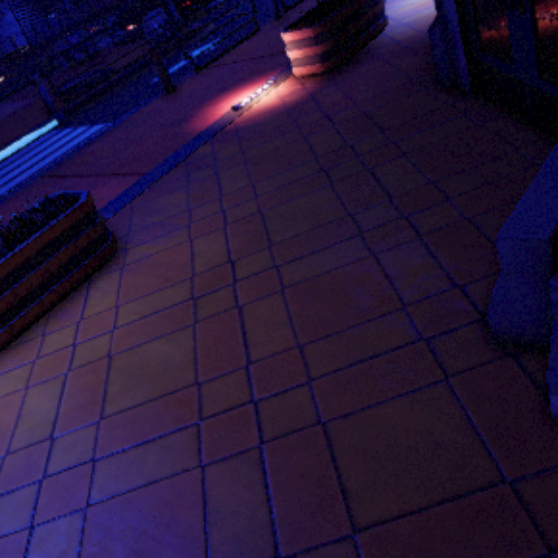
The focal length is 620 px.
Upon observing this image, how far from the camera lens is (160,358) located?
5.46 m

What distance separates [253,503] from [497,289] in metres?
2.04

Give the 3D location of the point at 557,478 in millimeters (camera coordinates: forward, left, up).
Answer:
(3316, -1459, -1056)

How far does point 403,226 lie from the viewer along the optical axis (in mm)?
5886

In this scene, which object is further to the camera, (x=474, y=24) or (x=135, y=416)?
(x=474, y=24)

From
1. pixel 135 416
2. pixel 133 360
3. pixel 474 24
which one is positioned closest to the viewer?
pixel 135 416

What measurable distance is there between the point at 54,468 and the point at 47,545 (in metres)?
0.73

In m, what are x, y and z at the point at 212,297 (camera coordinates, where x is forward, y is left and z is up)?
(6.02, 0.67, -0.18)

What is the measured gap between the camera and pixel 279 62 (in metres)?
12.6

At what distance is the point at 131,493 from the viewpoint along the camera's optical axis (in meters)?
4.24

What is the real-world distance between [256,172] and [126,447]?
15.1ft

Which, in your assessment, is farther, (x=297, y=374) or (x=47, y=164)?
(x=47, y=164)

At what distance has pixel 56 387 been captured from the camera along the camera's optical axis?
5.65 metres

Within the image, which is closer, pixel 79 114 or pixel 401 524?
pixel 401 524

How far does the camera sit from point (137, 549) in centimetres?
383

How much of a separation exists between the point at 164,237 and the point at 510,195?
3993mm

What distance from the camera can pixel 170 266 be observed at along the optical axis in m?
6.88

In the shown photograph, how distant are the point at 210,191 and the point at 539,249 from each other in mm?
5353

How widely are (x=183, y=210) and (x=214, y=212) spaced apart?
0.60 m

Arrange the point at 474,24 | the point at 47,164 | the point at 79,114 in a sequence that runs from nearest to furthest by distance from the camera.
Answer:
the point at 474,24
the point at 47,164
the point at 79,114

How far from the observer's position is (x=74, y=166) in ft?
38.6

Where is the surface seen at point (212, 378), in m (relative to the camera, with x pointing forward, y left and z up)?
(4.99, 0.55, -0.81)

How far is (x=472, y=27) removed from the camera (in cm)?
726
